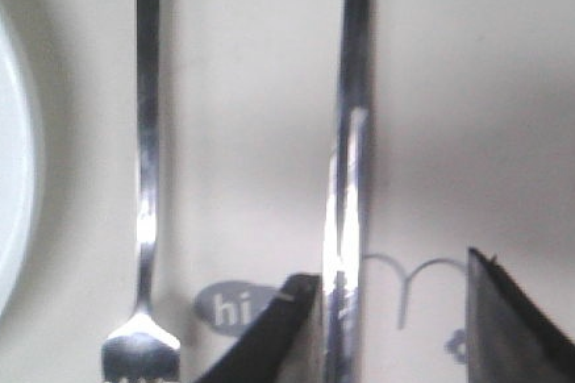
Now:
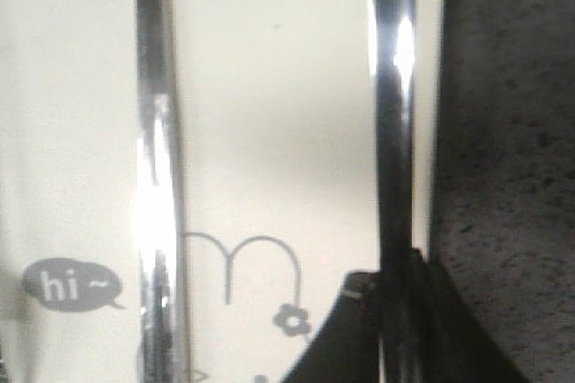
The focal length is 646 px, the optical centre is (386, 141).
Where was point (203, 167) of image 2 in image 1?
[391, 185]
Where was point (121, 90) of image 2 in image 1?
[312, 105]
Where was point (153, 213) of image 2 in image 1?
[339, 232]
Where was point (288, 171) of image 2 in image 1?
[479, 189]
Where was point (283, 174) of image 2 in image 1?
[474, 192]
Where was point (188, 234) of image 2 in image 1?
[369, 256]
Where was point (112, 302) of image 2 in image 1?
hidden
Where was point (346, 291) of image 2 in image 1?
on the gripper
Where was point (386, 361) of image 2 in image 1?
on the gripper
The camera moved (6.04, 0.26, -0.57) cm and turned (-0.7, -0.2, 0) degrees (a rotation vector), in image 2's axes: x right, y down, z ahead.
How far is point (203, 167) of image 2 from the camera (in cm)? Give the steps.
Match in image 1: (391, 185)
Lens distortion: small
Corrected for the turn = (391, 185) rotated by (0.7, 0.2, 0) degrees = (393, 177)
Disparity in x = 393 - 203 = 190 px
Pixels from centre = 393 - 386 = 7 px
Depth = (focal length × move right - pixels from centre × move ahead) / disparity = (646 × 6.04 - 7 × (-0.57)) / 190 = (3901.84 - (-3.99)) / 190 = 3905.83 / 190 = 20.6 cm
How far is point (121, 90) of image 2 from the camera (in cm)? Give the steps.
Match in image 1: (312, 105)
Lens distortion: small
Corrected for the turn = (312, 105) rotated by (0.7, 0.2, 0) degrees = (314, 97)
Disparity in x = 314 - 121 = 193 px
Pixels from centre = 314 - 386 = -72 px
Depth = (focal length × move right - pixels from centre × move ahead) / disparity = (646 × 6.04 - (-72) × (-0.57)) / 193 = (3901.84 - 41.04) / 193 = 3860.8 / 193 = 20.0 cm
